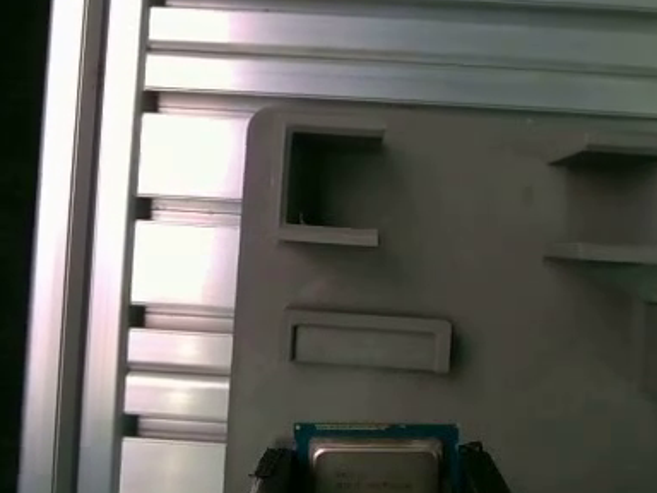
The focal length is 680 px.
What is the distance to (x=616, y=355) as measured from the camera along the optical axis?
0.791ft

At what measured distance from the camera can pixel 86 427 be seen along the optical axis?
10.00 inches

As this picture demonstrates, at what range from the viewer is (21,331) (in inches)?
43.77

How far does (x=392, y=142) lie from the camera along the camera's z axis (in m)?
0.242

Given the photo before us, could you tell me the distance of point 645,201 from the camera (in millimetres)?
218

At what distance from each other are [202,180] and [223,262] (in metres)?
0.031

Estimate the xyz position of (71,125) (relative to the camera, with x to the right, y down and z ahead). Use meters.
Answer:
(-0.096, -0.045, 0.250)

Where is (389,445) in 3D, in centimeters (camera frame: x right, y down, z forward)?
(1.3, 4.3, 14.8)

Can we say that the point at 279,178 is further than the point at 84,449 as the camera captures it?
No

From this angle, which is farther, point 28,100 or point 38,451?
point 28,100

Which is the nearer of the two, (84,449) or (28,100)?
(84,449)

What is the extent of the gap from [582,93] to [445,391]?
120mm

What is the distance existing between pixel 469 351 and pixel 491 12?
12.5cm

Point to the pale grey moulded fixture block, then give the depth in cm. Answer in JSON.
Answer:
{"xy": [509, 305], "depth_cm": 24.1}

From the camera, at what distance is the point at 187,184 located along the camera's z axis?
25.1cm

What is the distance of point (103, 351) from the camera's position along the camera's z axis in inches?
9.95

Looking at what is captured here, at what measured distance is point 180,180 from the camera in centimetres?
25.1

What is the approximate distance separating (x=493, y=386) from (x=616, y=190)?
0.269 ft
